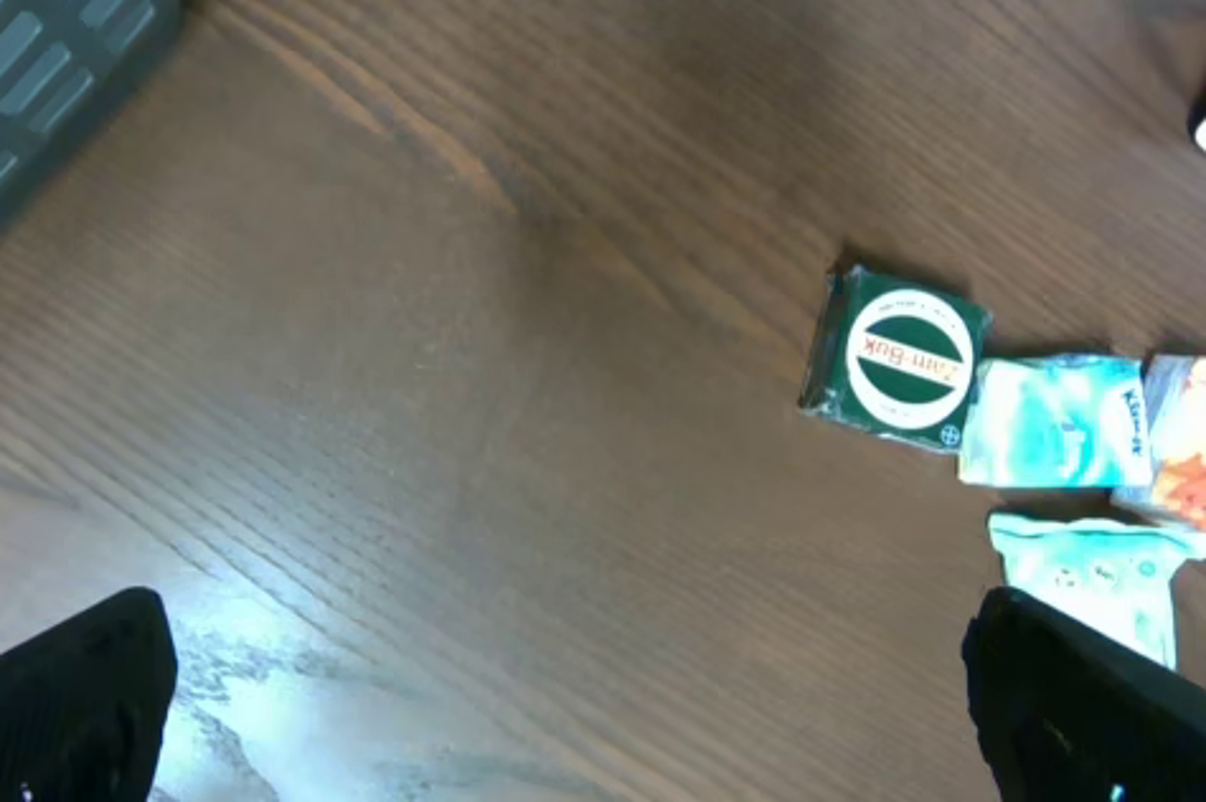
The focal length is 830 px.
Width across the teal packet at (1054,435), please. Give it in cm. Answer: 5.2
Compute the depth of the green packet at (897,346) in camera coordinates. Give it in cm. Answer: 33.0
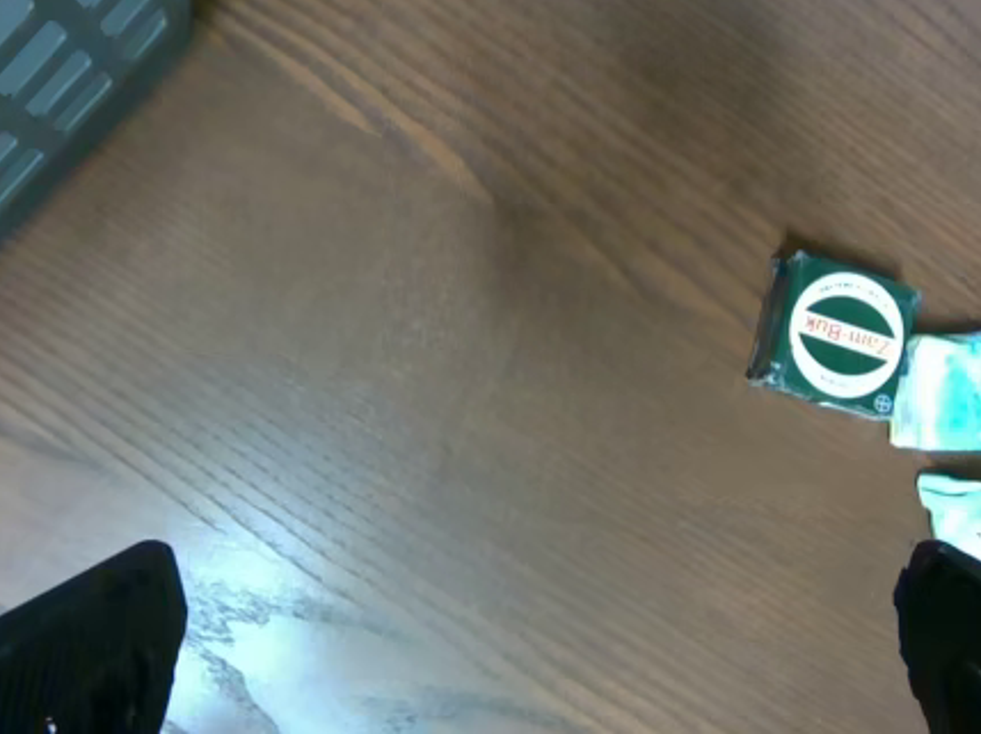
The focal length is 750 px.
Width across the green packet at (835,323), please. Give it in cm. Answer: 6.4
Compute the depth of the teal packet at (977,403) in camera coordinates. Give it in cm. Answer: 33.2
